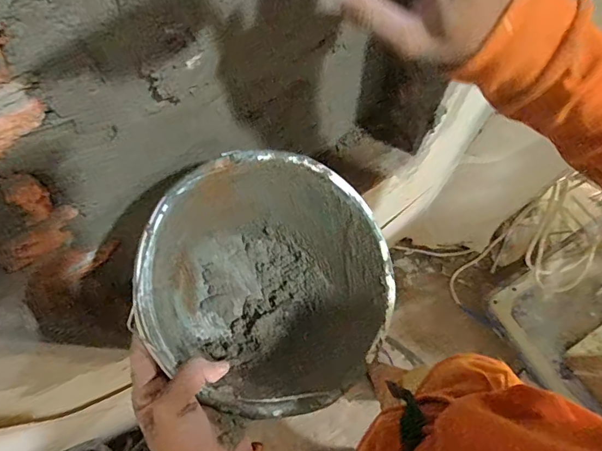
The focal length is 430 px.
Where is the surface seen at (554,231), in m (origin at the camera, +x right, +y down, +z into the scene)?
(0.840, 0.019, 1.430)

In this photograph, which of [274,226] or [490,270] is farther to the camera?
[490,270]

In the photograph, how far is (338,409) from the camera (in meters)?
1.417

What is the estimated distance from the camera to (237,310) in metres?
0.542

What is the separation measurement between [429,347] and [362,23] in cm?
145.1

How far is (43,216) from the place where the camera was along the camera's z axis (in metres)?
0.395

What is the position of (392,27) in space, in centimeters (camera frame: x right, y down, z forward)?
(5.5, -12.0, 26.0)

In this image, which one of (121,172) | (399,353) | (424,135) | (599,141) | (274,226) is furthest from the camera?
(399,353)

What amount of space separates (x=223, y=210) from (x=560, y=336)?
1.128m

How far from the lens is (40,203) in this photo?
0.381 m

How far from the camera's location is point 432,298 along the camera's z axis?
5.062ft

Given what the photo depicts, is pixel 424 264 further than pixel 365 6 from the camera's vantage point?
Yes

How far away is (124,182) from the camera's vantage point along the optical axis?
462mm

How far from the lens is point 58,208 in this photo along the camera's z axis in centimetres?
40.9

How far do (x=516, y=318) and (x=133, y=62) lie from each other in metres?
1.244

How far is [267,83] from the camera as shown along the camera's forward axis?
50.9 centimetres

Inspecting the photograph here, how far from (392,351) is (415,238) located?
386 mm

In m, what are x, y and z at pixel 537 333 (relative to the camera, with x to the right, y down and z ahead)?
(0.684, 0.312, 1.250)

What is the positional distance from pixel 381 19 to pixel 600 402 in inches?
51.13

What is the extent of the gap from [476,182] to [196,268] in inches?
45.72

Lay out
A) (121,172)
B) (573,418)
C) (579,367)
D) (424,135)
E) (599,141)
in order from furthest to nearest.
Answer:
(579,367) > (424,135) > (121,172) > (573,418) > (599,141)

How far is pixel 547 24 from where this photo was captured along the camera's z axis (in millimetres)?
260

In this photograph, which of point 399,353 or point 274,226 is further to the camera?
point 399,353
